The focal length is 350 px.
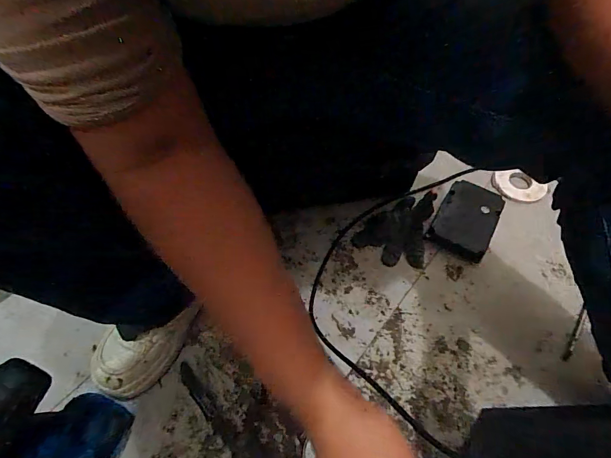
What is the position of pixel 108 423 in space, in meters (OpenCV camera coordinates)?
(-0.244, 0.240, 0.430)

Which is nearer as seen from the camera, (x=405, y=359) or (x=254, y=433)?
(x=254, y=433)

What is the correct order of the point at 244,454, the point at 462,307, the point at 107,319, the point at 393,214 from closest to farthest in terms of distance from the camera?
the point at 107,319
the point at 244,454
the point at 462,307
the point at 393,214

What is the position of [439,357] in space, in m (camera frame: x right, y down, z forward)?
(0.196, 0.187, 0.505)

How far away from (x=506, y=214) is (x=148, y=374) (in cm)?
62.9

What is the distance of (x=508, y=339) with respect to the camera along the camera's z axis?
0.52m

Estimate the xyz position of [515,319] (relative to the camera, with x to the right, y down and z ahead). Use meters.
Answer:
(0.325, 0.140, 0.537)

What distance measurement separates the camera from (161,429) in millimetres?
454

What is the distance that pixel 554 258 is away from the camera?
23.42 inches

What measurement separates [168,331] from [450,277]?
1.450 feet

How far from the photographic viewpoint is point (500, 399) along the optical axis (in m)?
0.48

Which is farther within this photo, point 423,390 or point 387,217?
point 387,217

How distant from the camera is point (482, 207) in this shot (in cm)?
62.2

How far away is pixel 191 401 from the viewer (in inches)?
18.68

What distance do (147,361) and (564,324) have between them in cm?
60.9

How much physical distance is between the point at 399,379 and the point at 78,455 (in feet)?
1.31

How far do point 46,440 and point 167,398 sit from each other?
142mm

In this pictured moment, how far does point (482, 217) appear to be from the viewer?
0.62 meters

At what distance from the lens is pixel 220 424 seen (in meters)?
0.46

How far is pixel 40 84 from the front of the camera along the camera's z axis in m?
0.19

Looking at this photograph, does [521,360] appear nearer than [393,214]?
Yes

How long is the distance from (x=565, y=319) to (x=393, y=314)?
26.4 centimetres

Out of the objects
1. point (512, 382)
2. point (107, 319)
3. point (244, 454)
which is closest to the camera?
point (107, 319)
